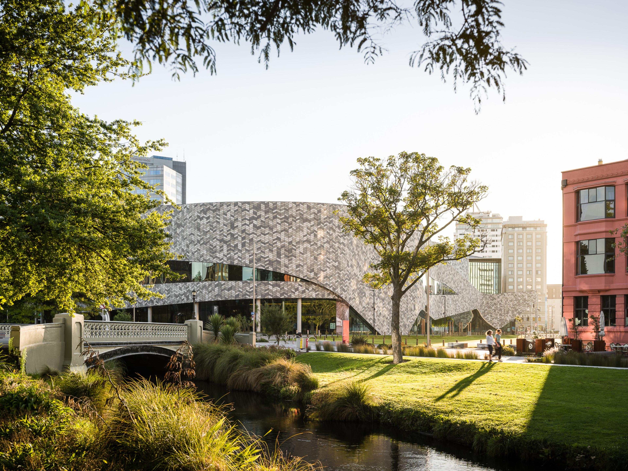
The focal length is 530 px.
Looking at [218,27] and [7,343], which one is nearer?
[218,27]

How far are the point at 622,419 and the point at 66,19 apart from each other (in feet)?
58.2

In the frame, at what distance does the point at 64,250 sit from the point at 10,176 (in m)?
2.28

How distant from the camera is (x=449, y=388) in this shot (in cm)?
1983

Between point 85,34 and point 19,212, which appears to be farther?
point 85,34

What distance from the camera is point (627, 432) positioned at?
42.9 ft

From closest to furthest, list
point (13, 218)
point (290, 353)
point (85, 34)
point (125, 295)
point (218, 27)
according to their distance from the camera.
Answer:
1. point (218, 27)
2. point (13, 218)
3. point (85, 34)
4. point (125, 295)
5. point (290, 353)

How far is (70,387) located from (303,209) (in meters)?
52.8

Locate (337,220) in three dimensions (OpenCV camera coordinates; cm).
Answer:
(302, -195, 6769)

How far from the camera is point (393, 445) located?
15.2 metres

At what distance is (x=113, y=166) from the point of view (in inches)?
621

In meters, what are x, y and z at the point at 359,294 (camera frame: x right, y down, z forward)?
(5.93, 7.71, 69.25)

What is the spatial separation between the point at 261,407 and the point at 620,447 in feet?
43.5

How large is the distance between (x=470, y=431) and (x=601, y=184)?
77.1 feet

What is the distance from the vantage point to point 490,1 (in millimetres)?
4809

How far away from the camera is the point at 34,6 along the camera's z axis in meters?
12.2

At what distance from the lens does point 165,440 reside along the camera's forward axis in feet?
25.0

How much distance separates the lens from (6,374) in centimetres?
1310

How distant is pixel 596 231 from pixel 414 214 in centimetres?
1345

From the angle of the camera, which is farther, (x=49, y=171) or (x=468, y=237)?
(x=468, y=237)

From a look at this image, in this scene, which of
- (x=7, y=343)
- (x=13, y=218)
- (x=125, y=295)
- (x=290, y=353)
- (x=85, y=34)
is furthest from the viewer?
(x=290, y=353)

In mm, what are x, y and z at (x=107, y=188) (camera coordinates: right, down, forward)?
(-5804, -1325, 14875)

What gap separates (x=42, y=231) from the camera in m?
11.6
